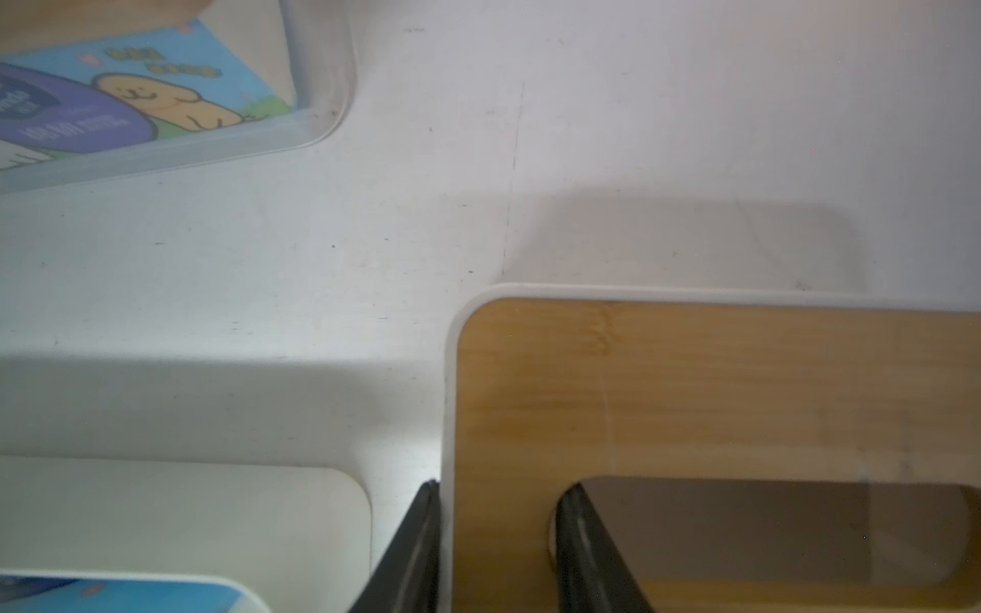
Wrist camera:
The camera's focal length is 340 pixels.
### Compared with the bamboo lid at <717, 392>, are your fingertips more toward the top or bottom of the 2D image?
bottom

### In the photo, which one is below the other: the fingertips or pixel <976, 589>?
pixel <976, 589>

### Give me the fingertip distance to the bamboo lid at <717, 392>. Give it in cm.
6.2 cm

